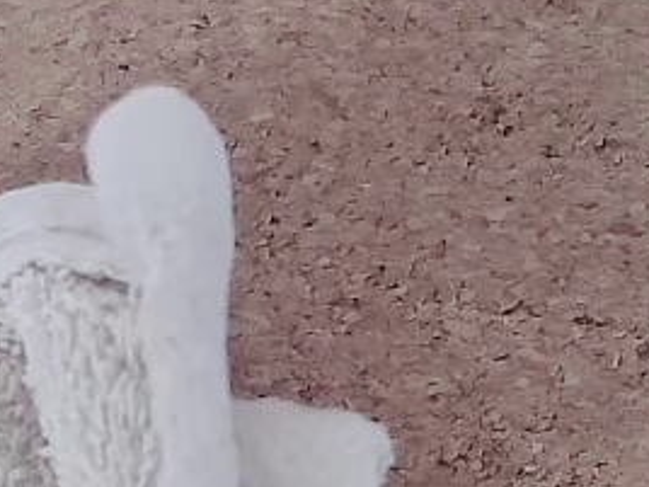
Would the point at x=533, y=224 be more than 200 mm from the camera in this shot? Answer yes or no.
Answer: no
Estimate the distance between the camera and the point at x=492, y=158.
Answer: ~130 mm
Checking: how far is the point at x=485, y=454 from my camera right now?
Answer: ~126 mm
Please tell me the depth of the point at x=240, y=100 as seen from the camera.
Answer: ~133 mm
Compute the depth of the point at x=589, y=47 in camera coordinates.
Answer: ~132 mm
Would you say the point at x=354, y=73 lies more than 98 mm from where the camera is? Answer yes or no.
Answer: yes
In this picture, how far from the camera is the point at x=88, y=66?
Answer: ~134 mm
